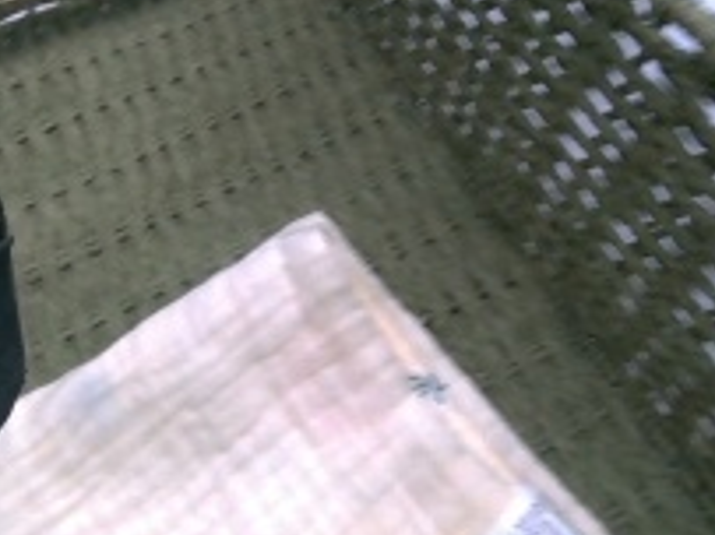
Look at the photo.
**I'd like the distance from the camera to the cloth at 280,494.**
That's 7.8 inches.

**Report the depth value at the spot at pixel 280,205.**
Roughly 10.3 inches.

